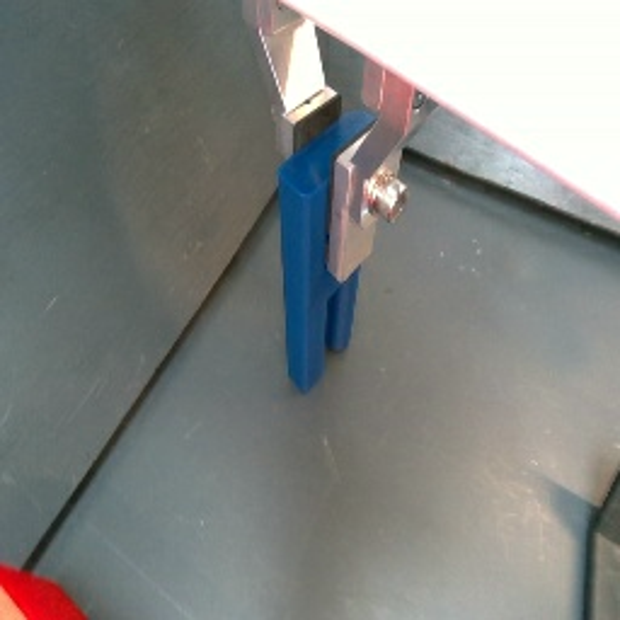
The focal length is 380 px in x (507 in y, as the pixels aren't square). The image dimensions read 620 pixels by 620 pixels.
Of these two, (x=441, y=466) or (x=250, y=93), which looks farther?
(x=250, y=93)

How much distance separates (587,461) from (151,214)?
0.774 ft

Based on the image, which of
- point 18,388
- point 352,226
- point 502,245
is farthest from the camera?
point 502,245

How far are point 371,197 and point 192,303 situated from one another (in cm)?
12.8

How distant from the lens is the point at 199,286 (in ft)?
0.698

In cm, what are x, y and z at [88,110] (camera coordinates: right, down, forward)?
(-10.2, -7.2, 17.9)

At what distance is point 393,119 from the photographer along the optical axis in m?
0.100

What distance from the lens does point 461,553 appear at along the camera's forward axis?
16.4cm

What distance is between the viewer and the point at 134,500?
0.173 metres

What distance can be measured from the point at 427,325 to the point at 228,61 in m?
0.170

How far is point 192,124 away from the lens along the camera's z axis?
21.5cm

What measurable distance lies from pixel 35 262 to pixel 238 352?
9.8 centimetres

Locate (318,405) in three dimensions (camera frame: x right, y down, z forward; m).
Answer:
(0.008, 0.036, 0.194)

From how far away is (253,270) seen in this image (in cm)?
23.5

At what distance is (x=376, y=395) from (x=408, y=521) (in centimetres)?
4.8

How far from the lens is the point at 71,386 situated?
0.553 ft

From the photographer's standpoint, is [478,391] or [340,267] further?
[478,391]

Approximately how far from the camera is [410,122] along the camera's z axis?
100mm

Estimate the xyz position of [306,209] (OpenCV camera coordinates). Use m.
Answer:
(0.001, -0.026, 0.127)

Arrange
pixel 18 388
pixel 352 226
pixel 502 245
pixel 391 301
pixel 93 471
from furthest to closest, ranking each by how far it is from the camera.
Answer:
pixel 502 245, pixel 391 301, pixel 93 471, pixel 18 388, pixel 352 226

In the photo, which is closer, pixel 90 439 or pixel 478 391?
pixel 90 439

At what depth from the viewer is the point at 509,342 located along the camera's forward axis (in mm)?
212

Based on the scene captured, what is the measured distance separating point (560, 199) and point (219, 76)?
22.5 cm
